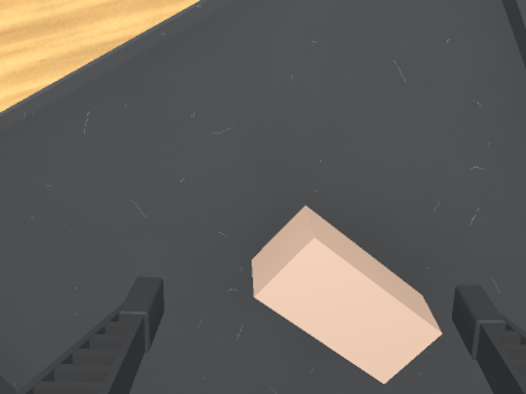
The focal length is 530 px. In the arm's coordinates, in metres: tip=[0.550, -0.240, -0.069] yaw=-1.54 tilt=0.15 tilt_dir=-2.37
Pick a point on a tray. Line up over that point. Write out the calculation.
Tray: at (226, 151)
Where the gripper would land: (300, 260)
Error right in the picture ≈ -0.025 m
Error up in the picture ≈ 0.032 m
Picture right, in the arm's axes = (cos(yaw), sin(yaw)) = (cos(-1.54), sin(-1.54)) = (0.031, -1.000)
Picture up, in the arm's axes = (-sin(yaw), cos(yaw)) = (1.000, 0.031)
Move = error right · picture right + error up · picture up = -0.025 · (0.031, -1.000) + 0.032 · (1.000, 0.031) = (0.031, 0.026) m
Goal = tip + move = (0.550, -0.240) + (0.031, 0.026) = (0.581, -0.214) m
Length of the move = √(0.031² + 0.026²) = 0.040 m
Already lined up (within 0.02 m)? 0.040 ≥ 0.02, so no
